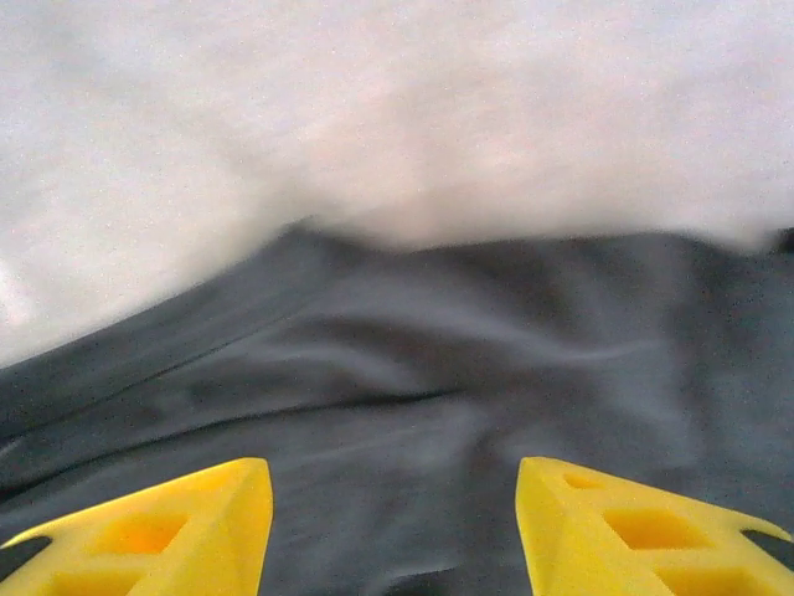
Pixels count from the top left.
Along the line the hand is pointing, how far ahead of the fingertips does the fabric seen at (392,381) lie? A rough figure will do.
about 0.10 m
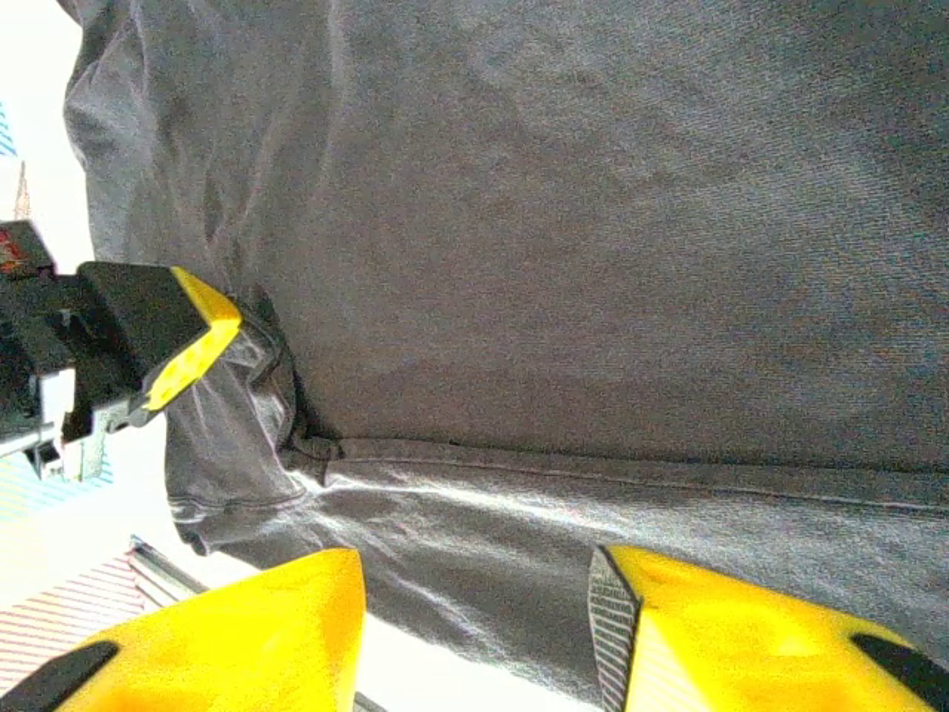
Along the line the hand is pointing, how far ahead of the fingertips does the dark fabric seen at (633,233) lie? A rough figure will do.
about 0.11 m
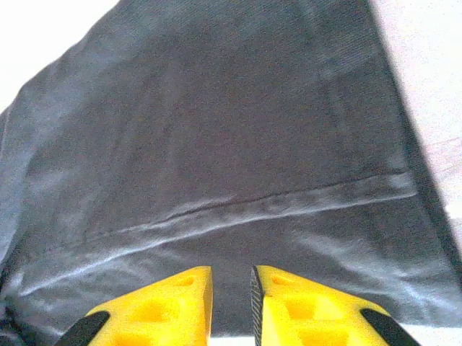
Along the line the hand is pointing, how far ahead of the fingertips does the dark fabric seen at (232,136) lie? A rough figure will do.
about 0.08 m
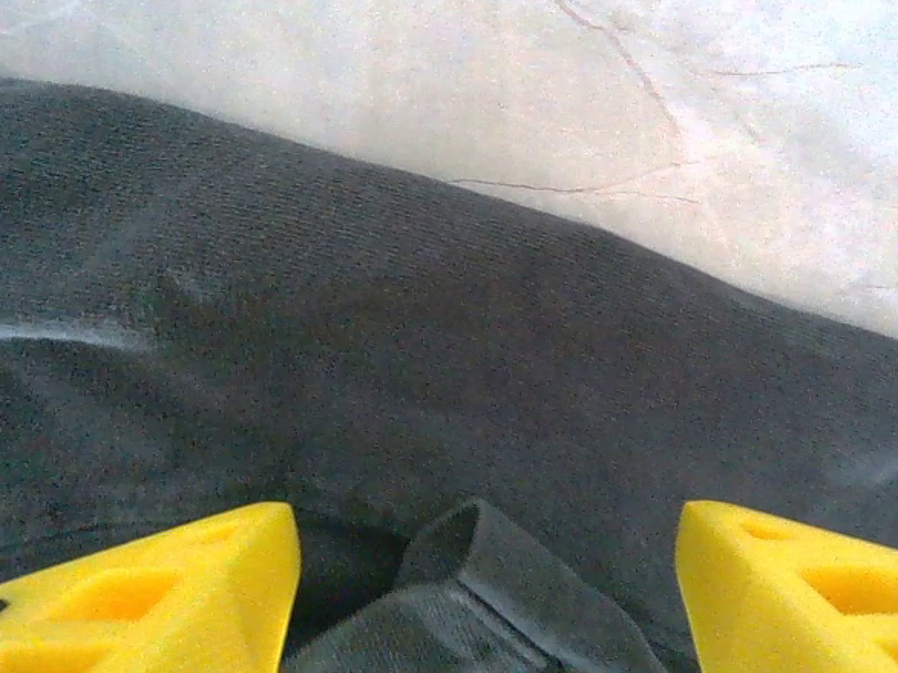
Along the line the hand is pointing, how far ahead of the fingertips does the fabric seen at (161,273) lie? A rough figure will do.
about 0.03 m
